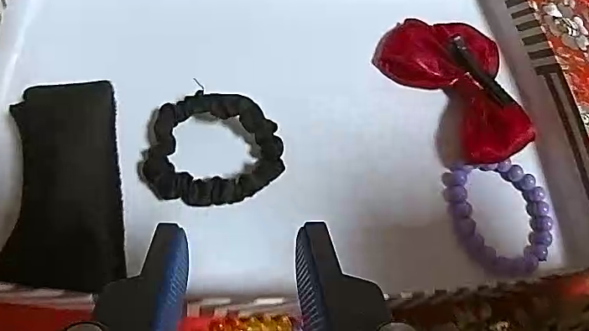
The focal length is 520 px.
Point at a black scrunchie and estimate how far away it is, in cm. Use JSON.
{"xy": [170, 184], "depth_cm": 23.4}
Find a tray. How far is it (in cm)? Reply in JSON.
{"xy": [166, 9], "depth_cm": 30.8}
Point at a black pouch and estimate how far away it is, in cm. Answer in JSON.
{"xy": [64, 240], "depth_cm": 19.1}
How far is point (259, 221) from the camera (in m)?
0.237
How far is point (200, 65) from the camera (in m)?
0.286
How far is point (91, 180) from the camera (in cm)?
21.4
